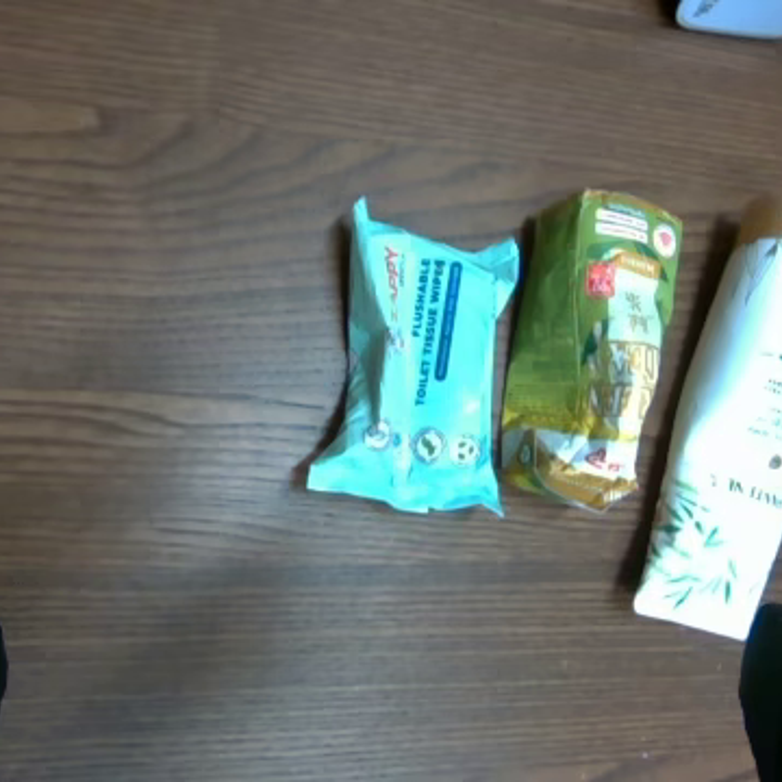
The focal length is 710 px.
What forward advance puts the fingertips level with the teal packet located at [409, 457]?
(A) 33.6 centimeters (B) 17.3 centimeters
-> B
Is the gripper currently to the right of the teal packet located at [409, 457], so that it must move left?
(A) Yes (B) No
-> B
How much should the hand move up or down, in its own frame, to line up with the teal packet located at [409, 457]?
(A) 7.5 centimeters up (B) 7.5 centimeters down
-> B
